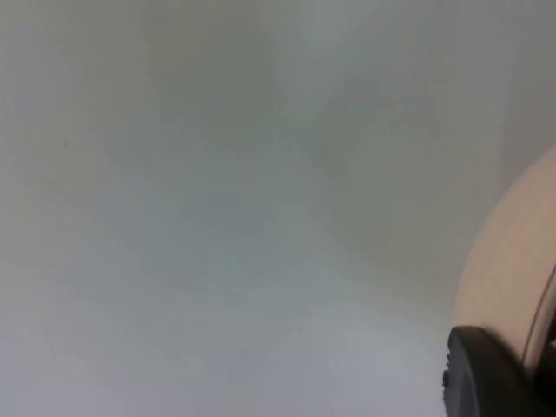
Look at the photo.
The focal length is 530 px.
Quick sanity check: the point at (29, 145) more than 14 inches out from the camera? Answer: No
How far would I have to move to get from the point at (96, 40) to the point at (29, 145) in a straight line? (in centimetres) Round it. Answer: My estimate is 5 centimetres.
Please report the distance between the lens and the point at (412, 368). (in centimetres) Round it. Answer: Approximately 24 centimetres.
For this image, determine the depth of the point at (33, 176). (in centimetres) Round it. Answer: 22 centimetres from the camera.
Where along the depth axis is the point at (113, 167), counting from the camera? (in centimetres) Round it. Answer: About 22 centimetres from the camera.
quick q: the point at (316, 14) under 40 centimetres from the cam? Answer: Yes
